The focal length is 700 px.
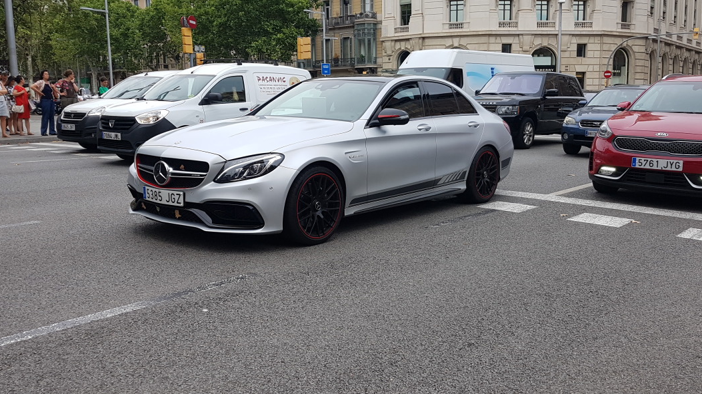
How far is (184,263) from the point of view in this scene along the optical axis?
17.8 feet

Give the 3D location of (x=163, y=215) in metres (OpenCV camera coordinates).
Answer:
(-1.60, 0.16, 6.01)

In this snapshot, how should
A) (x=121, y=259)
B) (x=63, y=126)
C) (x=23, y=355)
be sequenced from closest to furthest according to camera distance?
1. (x=23, y=355)
2. (x=121, y=259)
3. (x=63, y=126)

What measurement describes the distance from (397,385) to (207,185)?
2910mm

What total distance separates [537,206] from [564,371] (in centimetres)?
491

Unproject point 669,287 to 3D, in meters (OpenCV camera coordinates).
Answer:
(2.26, 0.65, 4.91)

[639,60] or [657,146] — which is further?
[639,60]

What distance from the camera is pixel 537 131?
53.7 feet

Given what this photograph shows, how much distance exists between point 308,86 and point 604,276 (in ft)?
12.2

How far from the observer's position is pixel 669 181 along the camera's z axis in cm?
794

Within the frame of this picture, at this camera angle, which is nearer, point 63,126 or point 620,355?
point 620,355

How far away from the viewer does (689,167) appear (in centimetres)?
772

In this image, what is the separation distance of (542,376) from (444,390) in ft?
1.72

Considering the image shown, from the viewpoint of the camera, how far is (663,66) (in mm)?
64052

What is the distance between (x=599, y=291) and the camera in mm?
4811

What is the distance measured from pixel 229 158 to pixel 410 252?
1.68 m

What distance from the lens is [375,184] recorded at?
21.7 feet

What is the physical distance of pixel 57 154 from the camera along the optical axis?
14900mm

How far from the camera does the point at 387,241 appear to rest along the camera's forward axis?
6.28m

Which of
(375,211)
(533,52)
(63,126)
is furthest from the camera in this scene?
(533,52)

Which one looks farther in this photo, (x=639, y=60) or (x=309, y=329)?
(x=639, y=60)

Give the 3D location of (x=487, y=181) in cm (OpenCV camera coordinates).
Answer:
(164, -19, 836)

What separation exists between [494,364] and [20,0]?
51473mm
